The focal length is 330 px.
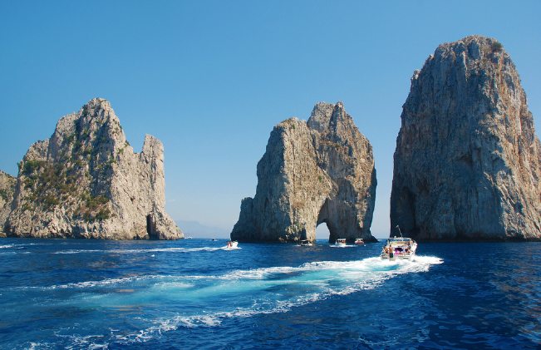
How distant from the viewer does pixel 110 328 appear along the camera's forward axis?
1208cm

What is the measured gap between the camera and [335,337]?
11.4 metres

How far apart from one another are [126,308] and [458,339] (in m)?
13.7

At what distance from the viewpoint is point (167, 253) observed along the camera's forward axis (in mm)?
48375

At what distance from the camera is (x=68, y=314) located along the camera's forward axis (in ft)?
45.8

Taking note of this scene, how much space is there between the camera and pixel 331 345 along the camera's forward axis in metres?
10.6

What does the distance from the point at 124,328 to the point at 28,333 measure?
315cm

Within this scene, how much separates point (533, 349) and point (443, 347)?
8.42 feet

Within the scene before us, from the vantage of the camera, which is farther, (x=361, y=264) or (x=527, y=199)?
(x=527, y=199)

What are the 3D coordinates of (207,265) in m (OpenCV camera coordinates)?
(-6.52, 9.35, 33.69)

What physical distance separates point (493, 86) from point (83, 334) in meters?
94.0

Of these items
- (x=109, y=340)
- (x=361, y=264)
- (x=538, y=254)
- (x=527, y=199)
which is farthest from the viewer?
(x=527, y=199)

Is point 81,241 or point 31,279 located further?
point 81,241

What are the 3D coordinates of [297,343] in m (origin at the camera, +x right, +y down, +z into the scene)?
(0.88, 5.59, 10.82)

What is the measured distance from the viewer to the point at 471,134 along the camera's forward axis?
7825 centimetres

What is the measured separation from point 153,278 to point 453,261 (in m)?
29.4

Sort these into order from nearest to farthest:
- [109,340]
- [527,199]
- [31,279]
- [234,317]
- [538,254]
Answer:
[109,340], [234,317], [31,279], [538,254], [527,199]

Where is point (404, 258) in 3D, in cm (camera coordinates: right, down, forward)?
(1388, 862, 3388)

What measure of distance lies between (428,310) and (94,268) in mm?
27040

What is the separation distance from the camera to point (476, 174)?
250 ft

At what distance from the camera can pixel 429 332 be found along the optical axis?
11.9m

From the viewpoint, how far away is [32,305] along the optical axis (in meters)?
15.5

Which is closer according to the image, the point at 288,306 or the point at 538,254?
the point at 288,306
